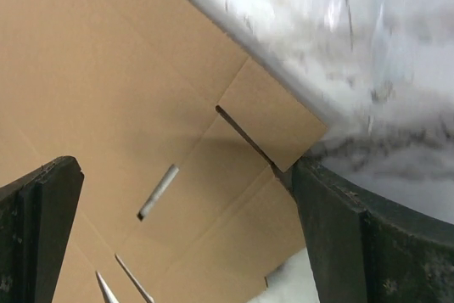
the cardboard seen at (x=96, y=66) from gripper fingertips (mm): 88
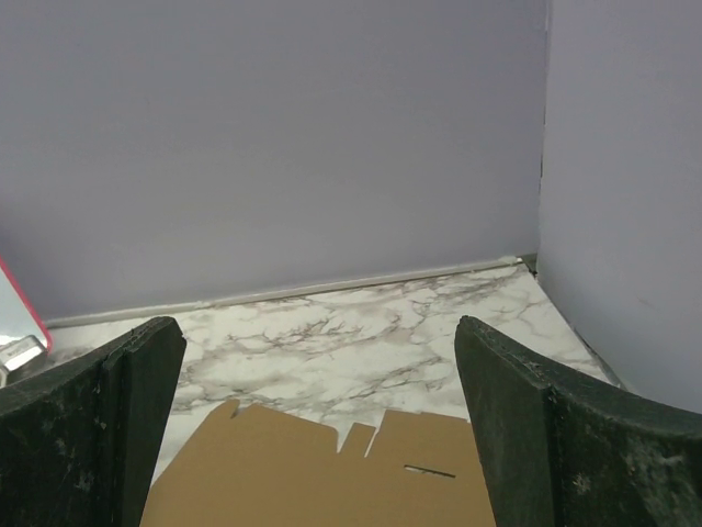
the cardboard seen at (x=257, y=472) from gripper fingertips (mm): 394
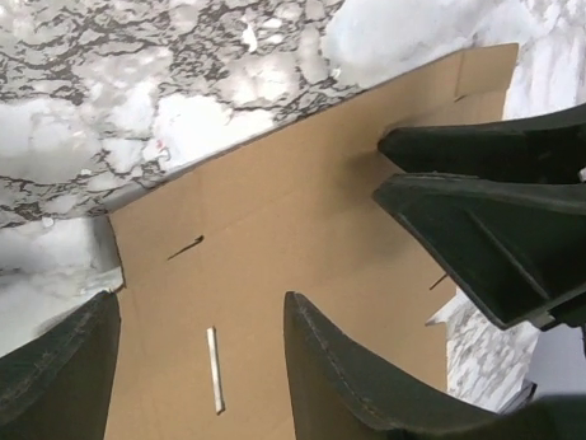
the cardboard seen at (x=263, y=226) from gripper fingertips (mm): 82
